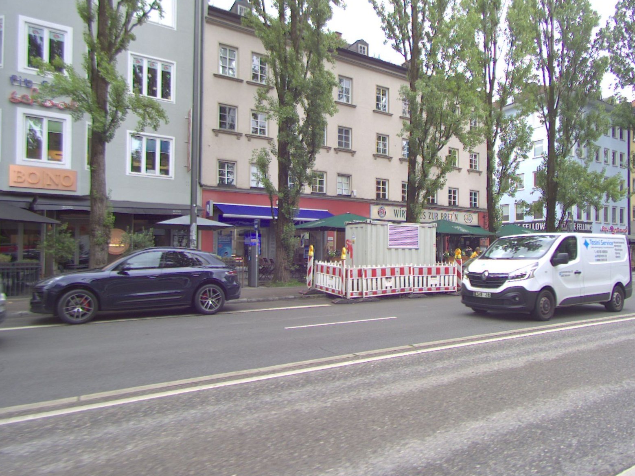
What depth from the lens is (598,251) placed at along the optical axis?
986 centimetres

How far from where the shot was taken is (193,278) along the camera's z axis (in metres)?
9.86

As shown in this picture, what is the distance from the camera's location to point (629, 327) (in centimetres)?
681

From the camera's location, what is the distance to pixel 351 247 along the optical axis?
1387 centimetres

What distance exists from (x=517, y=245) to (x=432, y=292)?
13.3 feet

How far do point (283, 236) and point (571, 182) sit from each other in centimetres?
2436

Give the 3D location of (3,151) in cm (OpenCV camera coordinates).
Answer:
(-1299, -344, 1685)

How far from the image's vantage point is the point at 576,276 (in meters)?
9.26

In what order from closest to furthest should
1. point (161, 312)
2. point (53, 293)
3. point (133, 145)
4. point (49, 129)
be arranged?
point (53, 293) < point (161, 312) < point (49, 129) < point (133, 145)

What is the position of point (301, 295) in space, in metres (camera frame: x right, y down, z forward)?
(-0.52, 1.85, 13.28)

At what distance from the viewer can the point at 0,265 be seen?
632 centimetres

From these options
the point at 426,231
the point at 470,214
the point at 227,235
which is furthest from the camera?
the point at 470,214

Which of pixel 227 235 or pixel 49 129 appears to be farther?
pixel 227 235

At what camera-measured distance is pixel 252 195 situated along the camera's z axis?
22983 mm

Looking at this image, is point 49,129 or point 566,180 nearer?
point 49,129

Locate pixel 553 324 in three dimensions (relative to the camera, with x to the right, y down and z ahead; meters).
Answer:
(4.24, 1.49, 7.10)

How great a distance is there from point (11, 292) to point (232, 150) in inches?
673

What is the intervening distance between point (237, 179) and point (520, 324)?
57.9ft

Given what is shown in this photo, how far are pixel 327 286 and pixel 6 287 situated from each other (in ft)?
28.8

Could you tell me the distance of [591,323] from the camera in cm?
725

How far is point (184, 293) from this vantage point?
31.7 feet

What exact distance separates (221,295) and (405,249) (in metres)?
6.82

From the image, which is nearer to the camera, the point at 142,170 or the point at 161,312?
the point at 161,312
